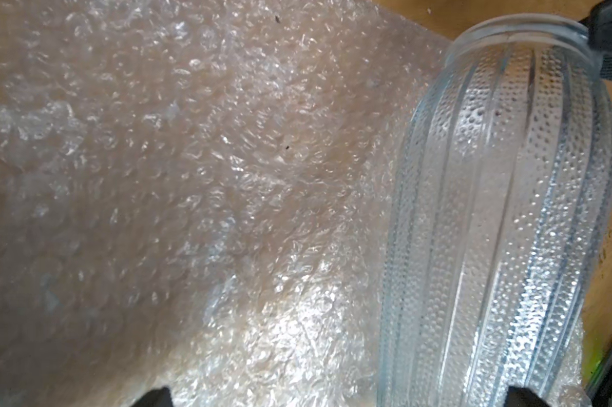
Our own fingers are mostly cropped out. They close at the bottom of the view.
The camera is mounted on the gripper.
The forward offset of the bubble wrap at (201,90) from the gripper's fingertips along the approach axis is 3.9in.
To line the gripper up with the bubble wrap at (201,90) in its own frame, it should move 2.2in left and 2.4in up.
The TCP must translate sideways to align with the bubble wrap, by 2.2in left.
